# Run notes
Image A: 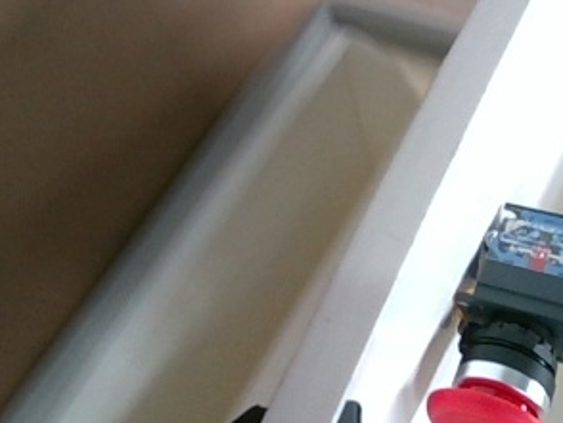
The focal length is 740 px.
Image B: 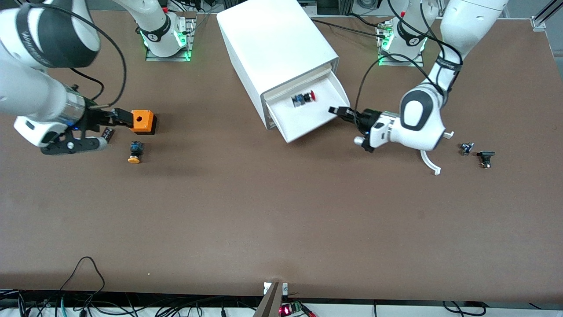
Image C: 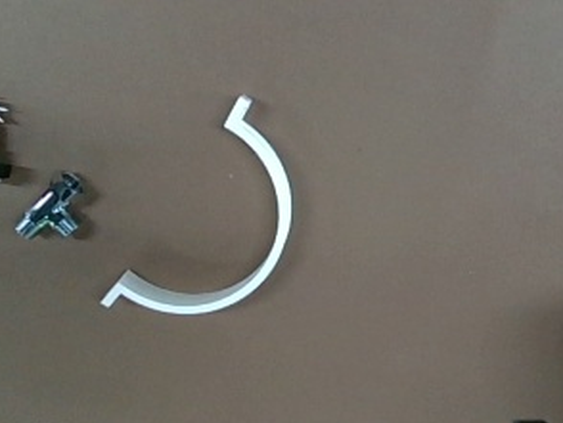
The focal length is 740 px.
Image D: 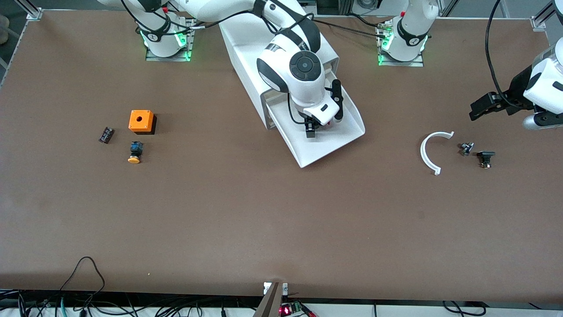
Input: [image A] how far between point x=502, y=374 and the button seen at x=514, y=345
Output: roughly 10 millimetres
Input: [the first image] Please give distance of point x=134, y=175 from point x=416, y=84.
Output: Straight line: 150 millimetres.
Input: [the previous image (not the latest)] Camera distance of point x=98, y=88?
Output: 570 millimetres from the camera.
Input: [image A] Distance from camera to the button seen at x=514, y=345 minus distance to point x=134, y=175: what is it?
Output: Around -109 millimetres, I think.
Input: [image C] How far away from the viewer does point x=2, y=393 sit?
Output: The camera is 636 millimetres from point x=2, y=393.
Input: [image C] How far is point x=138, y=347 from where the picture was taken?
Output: Looks like 615 millimetres.
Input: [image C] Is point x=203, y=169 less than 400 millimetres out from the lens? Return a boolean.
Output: false
